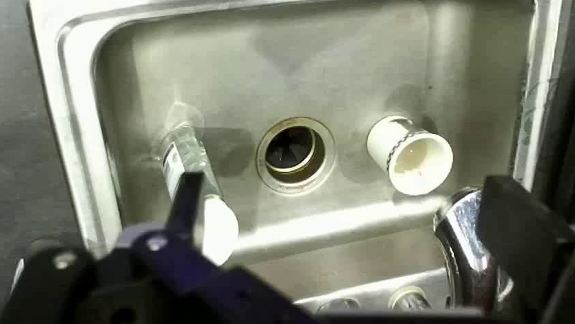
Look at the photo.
The spout at (x=463, y=249) lies at roughly 405 mm from the camera.
The spot at (x=151, y=60) appears at a camera distance of 563 mm.
The distance separating the spout at (x=463, y=249) and the spot at (x=401, y=217) is roughly 341 mm.
Compared with the spot at (x=306, y=315), the spot at (x=401, y=217) is farther from the lens by 657 mm.
In this image, the depth of the spot at (x=283, y=53) is roughly 605 mm.
